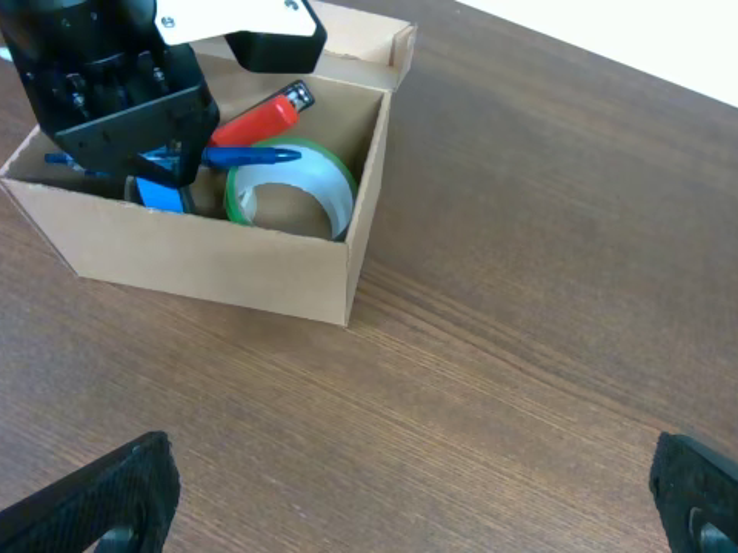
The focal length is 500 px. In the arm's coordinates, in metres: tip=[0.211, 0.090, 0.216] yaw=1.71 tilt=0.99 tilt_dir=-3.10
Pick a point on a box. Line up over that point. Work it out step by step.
Box: at (192, 255)
Where the gripper would land: (361, 541)
Gap right in the picture ≈ -0.113 m
Gap up in the picture ≈ 0.147 m
Picture right, in the arm's axes = (cos(yaw), sin(yaw)) = (cos(1.71), sin(1.71)) = (-0.139, 0.990)
Picture up, in the arm's axes = (-sin(yaw), cos(yaw)) = (-0.990, -0.139)
Move = gap right × picture right + gap up × picture up = -0.113 × (-0.139, 0.990) + 0.147 × (-0.990, -0.139) = (-0.130, -0.132) m
Target = tip + move = (0.211, 0.090) + (-0.130, -0.132) = (0.081, -0.042) m
Distance to move = √((-0.130)² + (-0.132)²) = 0.185 m
Lined up to begin with (within 0.02 m)? 0.185 ≥ 0.02, so no
